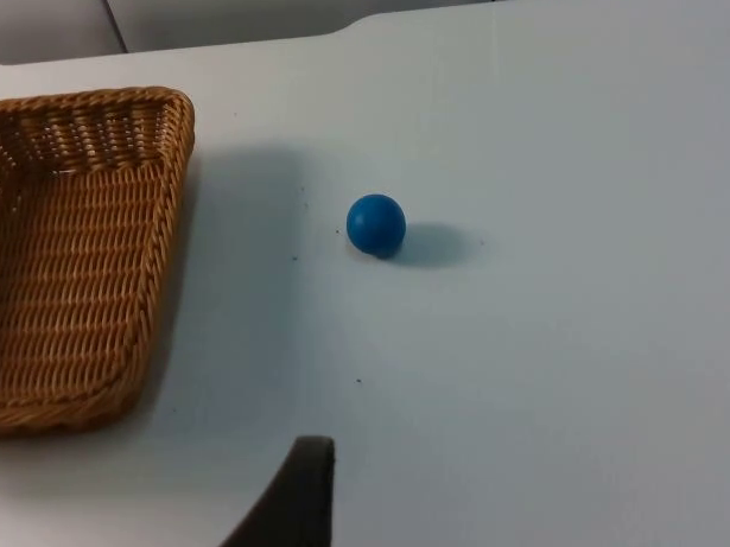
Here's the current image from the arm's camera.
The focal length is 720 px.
The distance between the lens and the surface at (378, 236) is 49 centimetres.
The distance between the lens and the surface at (119, 156) is 60 centimetres.
The distance between the lens and the surface at (264, 413) is 45 centimetres.
The distance between the lens and the surface at (475, 112) is 63 centimetres.
The distance between the lens and the surface at (203, 394) is 47 centimetres.
The distance between the lens and the surface at (341, 374) is 46 centimetres.
